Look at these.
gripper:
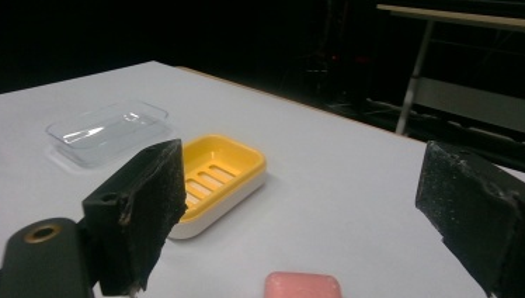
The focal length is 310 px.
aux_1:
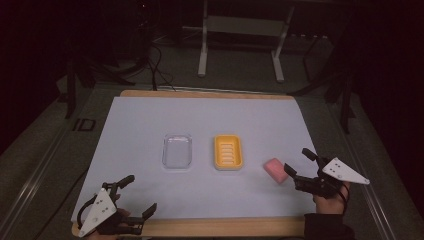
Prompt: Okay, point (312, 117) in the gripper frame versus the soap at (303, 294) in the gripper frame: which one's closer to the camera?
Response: soap at (303, 294) in the gripper frame

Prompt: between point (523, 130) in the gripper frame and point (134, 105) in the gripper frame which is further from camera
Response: point (523, 130) in the gripper frame

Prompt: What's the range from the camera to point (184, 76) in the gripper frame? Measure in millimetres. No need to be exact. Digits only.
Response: 665

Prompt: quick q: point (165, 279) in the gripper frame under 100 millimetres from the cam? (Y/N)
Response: N.

